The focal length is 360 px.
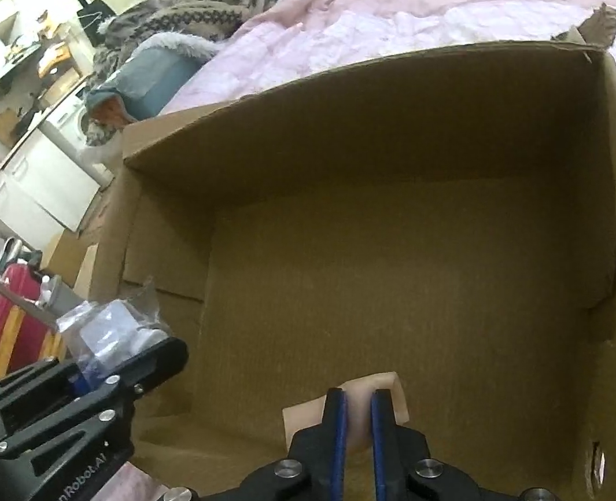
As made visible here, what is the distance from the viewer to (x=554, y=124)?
126 mm

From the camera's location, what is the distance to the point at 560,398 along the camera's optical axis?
133 millimetres

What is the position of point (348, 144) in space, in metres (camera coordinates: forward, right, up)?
(0.188, 0.020, 0.058)

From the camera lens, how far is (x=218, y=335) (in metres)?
0.265

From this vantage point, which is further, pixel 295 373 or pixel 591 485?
pixel 295 373

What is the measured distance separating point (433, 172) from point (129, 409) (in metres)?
0.198

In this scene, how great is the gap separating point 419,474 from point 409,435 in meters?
0.019

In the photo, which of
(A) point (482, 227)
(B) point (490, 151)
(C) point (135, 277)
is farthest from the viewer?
(C) point (135, 277)

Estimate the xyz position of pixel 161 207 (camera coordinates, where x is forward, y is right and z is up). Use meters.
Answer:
(0.257, -0.113, 0.036)

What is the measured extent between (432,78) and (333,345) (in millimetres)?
157

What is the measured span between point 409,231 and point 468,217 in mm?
36

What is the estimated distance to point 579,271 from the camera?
0.474 feet

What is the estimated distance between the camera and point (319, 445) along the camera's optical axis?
0.274 feet

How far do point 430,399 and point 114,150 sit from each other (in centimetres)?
87.9

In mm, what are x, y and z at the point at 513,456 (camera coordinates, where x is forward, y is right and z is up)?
(135, 102, -101)

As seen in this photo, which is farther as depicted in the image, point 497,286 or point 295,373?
point 295,373

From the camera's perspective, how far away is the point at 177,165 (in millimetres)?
230

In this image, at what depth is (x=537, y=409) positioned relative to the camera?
13.8 centimetres

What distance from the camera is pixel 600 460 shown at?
8.2 centimetres

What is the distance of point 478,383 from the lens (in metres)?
0.159

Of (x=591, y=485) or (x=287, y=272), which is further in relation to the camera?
(x=287, y=272)

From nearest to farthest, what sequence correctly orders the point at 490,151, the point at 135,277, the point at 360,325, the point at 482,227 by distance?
the point at 490,151 < the point at 482,227 < the point at 360,325 < the point at 135,277

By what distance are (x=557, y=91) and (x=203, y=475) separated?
9.20 inches
